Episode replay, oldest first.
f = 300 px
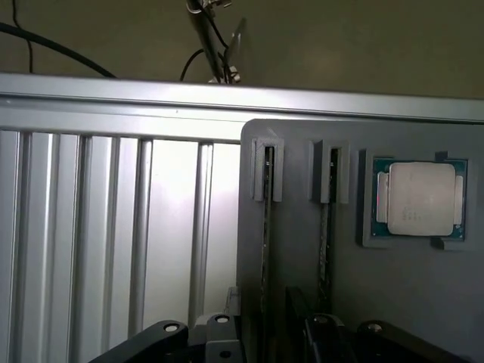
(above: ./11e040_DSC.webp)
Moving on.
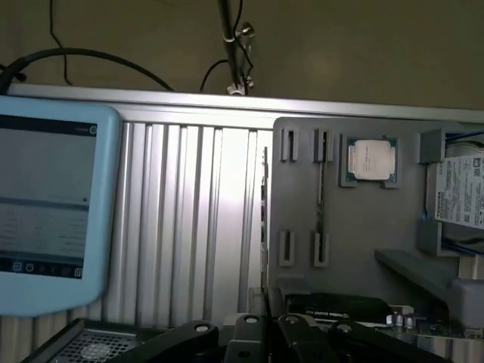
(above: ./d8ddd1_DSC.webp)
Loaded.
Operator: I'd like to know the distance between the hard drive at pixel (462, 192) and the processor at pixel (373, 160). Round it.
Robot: approx. 8 cm
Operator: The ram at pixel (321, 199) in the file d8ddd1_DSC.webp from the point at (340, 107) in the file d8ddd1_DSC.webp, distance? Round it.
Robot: approx. 11 cm
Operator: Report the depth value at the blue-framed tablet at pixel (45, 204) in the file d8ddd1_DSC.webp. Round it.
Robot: approx. 31 cm
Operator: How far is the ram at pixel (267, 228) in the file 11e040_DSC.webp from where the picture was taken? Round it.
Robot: approx. 18 cm
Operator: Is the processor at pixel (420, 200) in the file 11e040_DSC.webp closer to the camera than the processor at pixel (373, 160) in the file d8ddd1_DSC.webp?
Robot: yes
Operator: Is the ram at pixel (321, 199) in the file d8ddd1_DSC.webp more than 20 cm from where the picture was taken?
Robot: yes
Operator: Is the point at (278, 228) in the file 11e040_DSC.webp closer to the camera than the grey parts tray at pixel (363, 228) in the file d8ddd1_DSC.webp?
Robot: yes
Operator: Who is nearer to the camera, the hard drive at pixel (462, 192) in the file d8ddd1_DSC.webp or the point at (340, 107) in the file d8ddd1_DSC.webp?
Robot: the hard drive at pixel (462, 192) in the file d8ddd1_DSC.webp
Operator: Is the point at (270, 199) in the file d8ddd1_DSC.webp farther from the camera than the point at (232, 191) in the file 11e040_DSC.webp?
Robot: yes
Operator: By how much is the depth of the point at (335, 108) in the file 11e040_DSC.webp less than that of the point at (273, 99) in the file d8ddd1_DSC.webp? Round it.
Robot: 15 cm
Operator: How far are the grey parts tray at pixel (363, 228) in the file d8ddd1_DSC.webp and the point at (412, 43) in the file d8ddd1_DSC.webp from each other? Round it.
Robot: approx. 119 cm
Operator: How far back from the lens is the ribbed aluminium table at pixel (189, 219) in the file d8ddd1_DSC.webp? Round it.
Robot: approx. 34 cm
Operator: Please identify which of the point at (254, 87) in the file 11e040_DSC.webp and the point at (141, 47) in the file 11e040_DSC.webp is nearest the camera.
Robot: the point at (254, 87) in the file 11e040_DSC.webp
